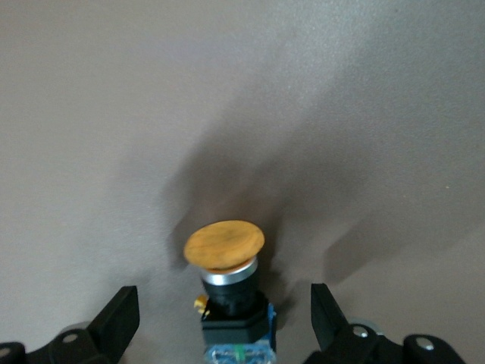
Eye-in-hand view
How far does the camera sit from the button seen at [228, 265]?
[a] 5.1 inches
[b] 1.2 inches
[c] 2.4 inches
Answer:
a
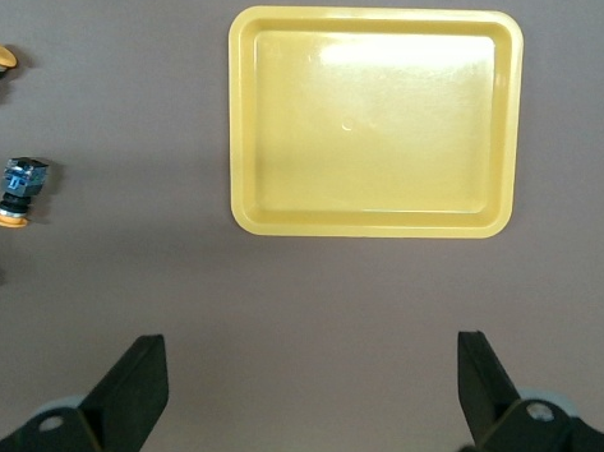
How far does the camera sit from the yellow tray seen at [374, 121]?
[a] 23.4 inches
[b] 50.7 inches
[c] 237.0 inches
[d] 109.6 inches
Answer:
a
